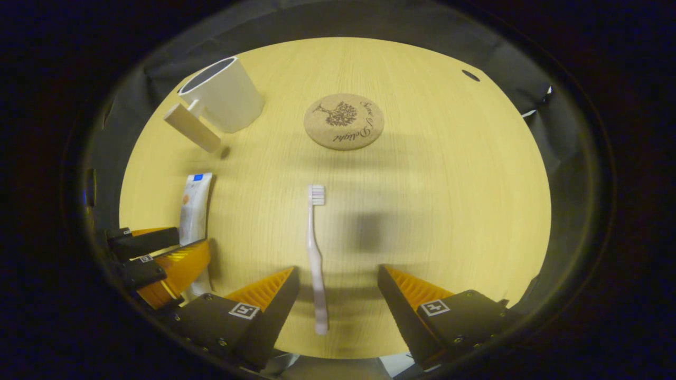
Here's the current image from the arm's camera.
Taking depth into account, the toothbrush at (316, 253) and the surface at (396, 218) are 71 mm apart.
Taking depth into account, the surface at (401, 227) and the coaster at (343, 121) are 118 mm apart.
Taking depth into account, the surface at (316, 150) and the surface at (411, 129) are 98 mm apart.
Taking depth into account, the surface at (302, 312) and the surface at (323, 125) are 193 mm apart.
The toothbrush at (316, 253) lies at roughly 129 mm from the camera.
The coaster at (343, 121) has a depth from the camera of 144 mm.
The distance from the camera to the surface at (411, 129) is 146 mm.
